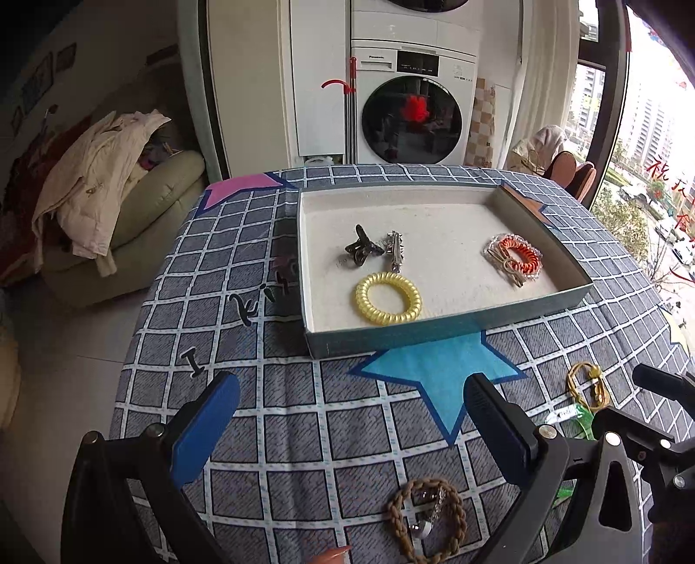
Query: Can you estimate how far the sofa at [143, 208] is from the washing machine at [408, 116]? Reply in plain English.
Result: The vector from the washing machine at [408, 116] to the sofa at [143, 208] has a length of 116.2 centimetres.
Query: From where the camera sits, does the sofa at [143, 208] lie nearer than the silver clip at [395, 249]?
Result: no
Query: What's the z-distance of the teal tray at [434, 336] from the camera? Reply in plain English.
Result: The estimated depth of the teal tray at [434, 336] from the camera is 19.6 centimetres.
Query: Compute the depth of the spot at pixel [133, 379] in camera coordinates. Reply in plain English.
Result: The spot at pixel [133, 379] is at a depth of 17.2 centimetres.
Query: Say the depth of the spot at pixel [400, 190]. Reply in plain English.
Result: The spot at pixel [400, 190] has a depth from the camera of 32.6 centimetres.
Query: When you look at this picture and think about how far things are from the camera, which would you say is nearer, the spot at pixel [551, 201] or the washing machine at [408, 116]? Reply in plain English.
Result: Checking the spot at pixel [551, 201] against the washing machine at [408, 116], the one with less depth is the spot at pixel [551, 201].
